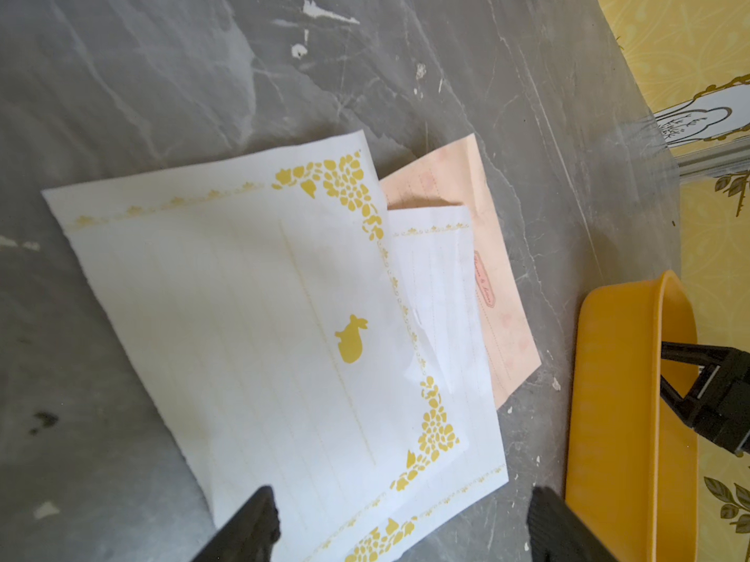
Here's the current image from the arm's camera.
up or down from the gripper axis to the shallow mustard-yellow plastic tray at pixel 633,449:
down
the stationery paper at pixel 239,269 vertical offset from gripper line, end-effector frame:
up 4.4 centimetres
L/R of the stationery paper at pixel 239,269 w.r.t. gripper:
left
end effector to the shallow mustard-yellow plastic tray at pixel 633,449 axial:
11.2 centimetres
